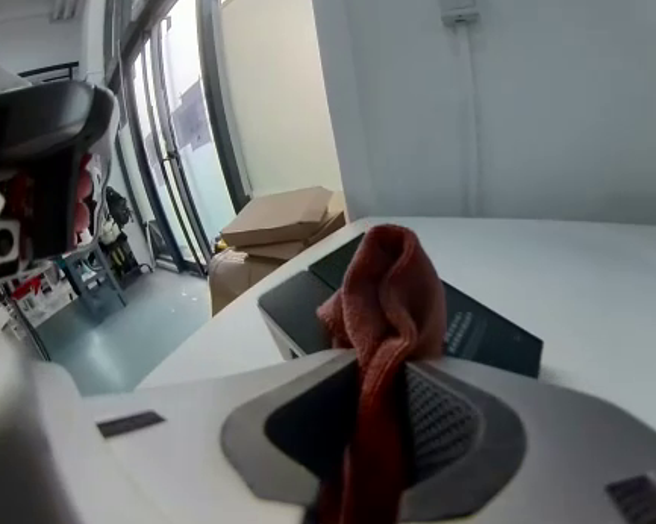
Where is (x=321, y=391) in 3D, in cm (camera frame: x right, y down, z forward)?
(-0.3, 4.7, 8.0)

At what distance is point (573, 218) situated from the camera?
35.0 centimetres

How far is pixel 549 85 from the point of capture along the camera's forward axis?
25.4cm

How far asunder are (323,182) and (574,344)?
3.389 ft

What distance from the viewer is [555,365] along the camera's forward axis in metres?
0.142

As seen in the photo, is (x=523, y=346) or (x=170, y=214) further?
(x=170, y=214)

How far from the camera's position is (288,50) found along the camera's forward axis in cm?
78.8

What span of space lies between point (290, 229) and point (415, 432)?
492mm

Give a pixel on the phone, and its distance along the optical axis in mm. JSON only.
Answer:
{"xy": [491, 333], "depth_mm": 135}

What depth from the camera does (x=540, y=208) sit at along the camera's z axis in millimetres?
390

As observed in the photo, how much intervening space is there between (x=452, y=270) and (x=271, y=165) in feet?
3.639

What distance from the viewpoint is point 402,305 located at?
0.101 m

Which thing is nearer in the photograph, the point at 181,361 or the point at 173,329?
the point at 181,361

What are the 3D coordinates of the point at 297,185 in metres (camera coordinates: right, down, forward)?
(-0.160, -0.382, 1.127)

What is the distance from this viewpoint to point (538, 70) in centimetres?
25.2

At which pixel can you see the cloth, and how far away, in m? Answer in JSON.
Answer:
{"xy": [381, 291], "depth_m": 0.104}

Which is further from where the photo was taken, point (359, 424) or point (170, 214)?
point (170, 214)

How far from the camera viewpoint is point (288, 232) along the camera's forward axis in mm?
542

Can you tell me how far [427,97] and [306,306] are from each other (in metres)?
0.534
